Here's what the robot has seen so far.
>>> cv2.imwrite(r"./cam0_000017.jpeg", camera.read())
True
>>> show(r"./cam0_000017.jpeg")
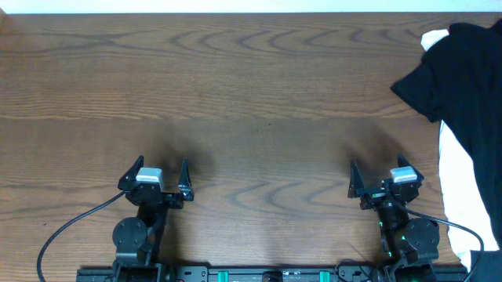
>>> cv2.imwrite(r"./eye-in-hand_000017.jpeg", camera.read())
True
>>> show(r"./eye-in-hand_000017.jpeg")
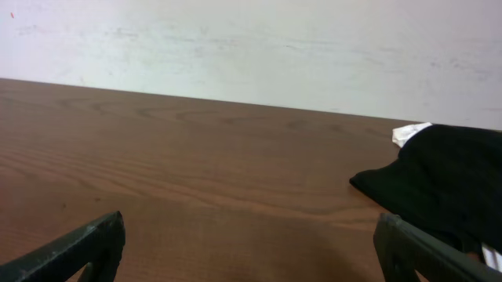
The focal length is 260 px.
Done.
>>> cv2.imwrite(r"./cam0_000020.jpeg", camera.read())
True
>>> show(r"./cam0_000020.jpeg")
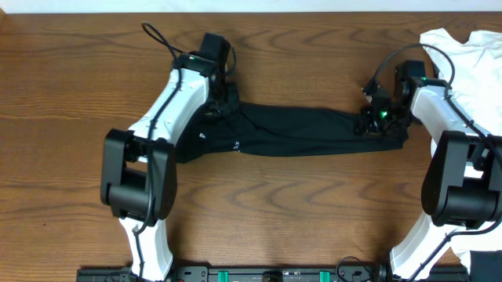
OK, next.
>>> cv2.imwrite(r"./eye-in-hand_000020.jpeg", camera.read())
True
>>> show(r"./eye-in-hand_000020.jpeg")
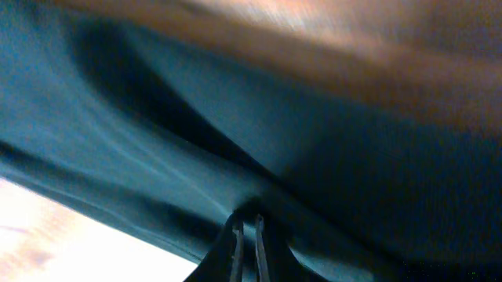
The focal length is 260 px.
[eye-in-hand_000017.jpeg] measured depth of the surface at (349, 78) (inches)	21.6
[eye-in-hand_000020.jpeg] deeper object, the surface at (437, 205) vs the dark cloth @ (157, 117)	dark cloth @ (157, 117)
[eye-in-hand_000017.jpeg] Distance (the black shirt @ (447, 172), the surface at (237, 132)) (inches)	13.5
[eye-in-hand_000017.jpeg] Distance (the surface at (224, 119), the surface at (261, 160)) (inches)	6.4
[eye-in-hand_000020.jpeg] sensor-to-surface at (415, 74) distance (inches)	3.2
